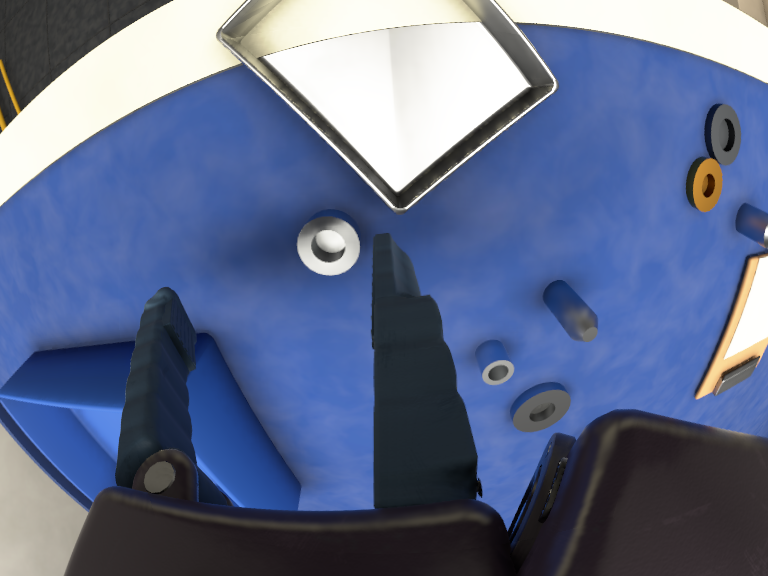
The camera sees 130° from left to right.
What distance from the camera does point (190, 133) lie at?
19.5 centimetres

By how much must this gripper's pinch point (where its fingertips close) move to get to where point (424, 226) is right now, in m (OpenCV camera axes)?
(0.032, -0.029, 0.040)

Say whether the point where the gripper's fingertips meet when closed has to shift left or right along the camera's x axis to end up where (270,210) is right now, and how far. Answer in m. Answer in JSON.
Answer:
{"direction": "left", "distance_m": 0.076}

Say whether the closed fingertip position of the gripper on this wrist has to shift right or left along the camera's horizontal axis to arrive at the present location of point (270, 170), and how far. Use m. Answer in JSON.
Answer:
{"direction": "left", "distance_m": 0.073}

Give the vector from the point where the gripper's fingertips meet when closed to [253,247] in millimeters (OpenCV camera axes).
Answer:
(-93, -16, 45)

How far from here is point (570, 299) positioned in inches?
8.98

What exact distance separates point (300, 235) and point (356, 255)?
0.040m

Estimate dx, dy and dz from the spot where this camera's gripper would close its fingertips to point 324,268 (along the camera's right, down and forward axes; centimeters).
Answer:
(-3.7, 0.1, 3.4)

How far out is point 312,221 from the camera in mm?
212

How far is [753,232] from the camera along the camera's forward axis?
19.7 centimetres

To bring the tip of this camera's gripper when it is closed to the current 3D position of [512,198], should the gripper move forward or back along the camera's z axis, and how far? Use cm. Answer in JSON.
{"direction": "forward", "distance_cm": 3.0}

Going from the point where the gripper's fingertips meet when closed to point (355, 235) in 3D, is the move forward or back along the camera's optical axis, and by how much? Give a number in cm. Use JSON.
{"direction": "forward", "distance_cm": 2.4}

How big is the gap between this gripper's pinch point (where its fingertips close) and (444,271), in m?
0.075

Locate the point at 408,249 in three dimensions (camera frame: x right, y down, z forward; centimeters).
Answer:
(1.8, -2.8, 24.1)

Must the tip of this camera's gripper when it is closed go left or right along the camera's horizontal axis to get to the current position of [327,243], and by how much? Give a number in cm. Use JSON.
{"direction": "left", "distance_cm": 3.6}

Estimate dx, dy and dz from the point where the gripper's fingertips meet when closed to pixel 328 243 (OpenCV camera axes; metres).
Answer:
(-0.036, -0.018, 0.045)

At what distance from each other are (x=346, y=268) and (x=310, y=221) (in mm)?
40

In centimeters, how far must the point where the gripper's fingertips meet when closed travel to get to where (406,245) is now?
5.3

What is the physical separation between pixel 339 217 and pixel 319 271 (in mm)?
40

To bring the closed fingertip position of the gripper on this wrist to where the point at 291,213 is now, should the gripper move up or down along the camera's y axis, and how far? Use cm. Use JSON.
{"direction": "up", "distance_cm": 3.8}
